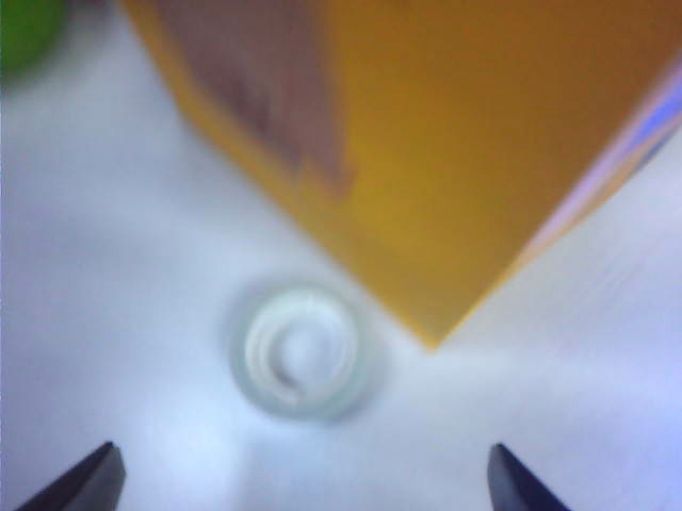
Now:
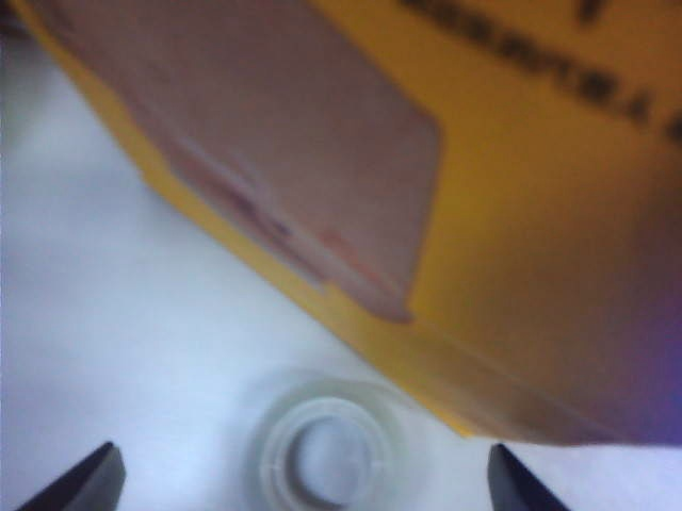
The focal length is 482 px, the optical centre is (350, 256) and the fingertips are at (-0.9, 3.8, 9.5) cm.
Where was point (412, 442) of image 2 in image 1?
[381, 350]
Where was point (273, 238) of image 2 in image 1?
[259, 125]
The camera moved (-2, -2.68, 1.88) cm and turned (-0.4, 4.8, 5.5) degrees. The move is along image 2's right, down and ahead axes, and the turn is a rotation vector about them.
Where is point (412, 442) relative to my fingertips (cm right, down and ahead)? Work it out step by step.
Same point in image 1: (381, 350)
Lens distortion: small
With the camera's turn undone = (381, 350) rotated by (0.4, -4.8, -5.5) degrees = (349, 345)
Shift in y = 345 - 442 = -97 px
Pixels from centre = 345 - 256 = 89 px
Depth = (focal length × move down - pixels from centre × move ahead) / shift = (482 × (-2.68) - 89 × 1.88) / (-97) = (-1291.76 - 167.32) / (-97) = -1459.08 / (-97) = 15.0 cm
Right of the camera = (x - centre x) × depth / focal length = (412 - 350) × 15.0 / 482 = 1.9 cm
Down from the camera = (y - centre y) × depth / focal length = (442 - 256) × 15.0 / 482 = 5.8 cm
Offset = (right, down, depth) - fingertips = (1.9, 5.8, 15.0) - (-0.9, 3.8, 9.5) = (2.8, 2.0, 5.5) cm
Would closing now pinch that exact spot? no
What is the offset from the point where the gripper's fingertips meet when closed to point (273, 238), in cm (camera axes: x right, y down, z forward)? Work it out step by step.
Same point in image 1: (259, 125)
Lens distortion: small
With the camera's turn undone = (259, 125) rotated by (0.4, -4.8, -5.5) degrees = (204, 130)
Shift in y = 130 - 238 = -108 px
Pixels from centre = 130 - 256 = -126 px
Depth = (focal length × move down - pixels from centre × move ahead) / shift = (482 × (-2.68) - (-126) × 1.88) / (-108) = (-1291.76 - (-236.88)) / (-108) = -1054.88 / (-108) = 9.8 cm
Right of the camera = (x - centre x) × depth / focal length = (273 - 350) × 9.8 / 482 = -1.6 cm
Down from the camera = (y - centre y) × depth / focal length = (238 - 256) × 9.8 / 482 = -0.4 cm
Offset = (right, down, depth) - fingertips = (-1.6, -0.4, 9.8) - (-0.9, 3.8, 9.5) = (-0.7, -4.2, 0.3) cm
Would closing now pinch that exact spot? no
